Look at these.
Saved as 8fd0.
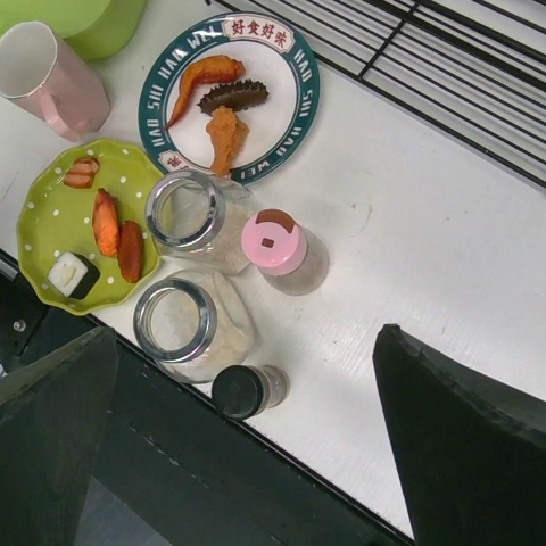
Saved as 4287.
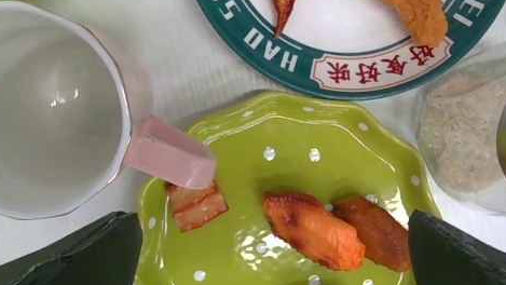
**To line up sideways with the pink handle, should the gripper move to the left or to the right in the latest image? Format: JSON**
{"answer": "left"}

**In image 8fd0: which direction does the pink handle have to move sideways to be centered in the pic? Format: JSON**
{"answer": "right"}

